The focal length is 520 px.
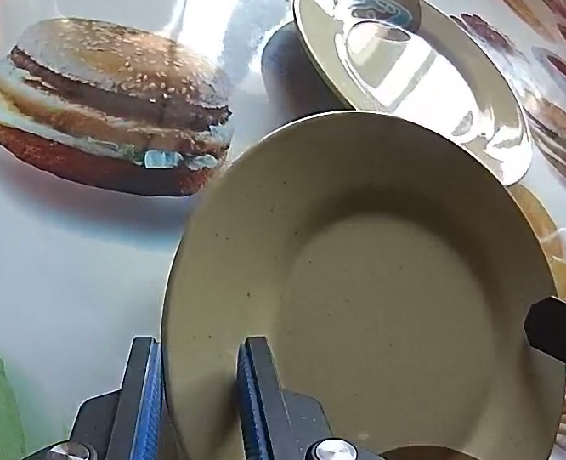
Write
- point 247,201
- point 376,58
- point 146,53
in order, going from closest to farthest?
point 247,201 → point 146,53 → point 376,58

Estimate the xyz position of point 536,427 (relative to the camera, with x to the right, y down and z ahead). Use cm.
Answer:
(9.0, 6.7, 15.7)

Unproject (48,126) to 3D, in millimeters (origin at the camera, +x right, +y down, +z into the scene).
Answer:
(-80, -36, 165)

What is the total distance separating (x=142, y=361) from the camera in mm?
104

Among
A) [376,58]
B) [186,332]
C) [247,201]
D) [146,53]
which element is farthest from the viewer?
[376,58]

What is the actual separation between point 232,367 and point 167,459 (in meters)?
0.036

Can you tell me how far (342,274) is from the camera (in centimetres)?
15.4

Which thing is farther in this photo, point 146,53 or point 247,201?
point 146,53

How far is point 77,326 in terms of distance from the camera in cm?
13.9

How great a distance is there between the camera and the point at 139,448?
0.258 feet

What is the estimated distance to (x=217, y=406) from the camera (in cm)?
11.8

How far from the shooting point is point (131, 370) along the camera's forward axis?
0.328 feet

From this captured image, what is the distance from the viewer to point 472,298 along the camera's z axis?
172 millimetres

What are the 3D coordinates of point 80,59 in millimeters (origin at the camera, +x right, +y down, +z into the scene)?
(-77, -67, 185)

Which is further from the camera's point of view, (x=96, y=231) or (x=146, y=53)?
(x=146, y=53)

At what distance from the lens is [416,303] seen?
0.162m

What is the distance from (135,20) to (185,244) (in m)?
0.130

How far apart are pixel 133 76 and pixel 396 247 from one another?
4.61 inches

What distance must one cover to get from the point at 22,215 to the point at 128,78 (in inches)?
2.88

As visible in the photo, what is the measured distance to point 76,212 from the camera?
155 millimetres

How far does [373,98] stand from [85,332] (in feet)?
0.535

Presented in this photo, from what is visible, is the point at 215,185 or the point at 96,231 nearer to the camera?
the point at 215,185

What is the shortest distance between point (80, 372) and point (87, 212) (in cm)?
5.2
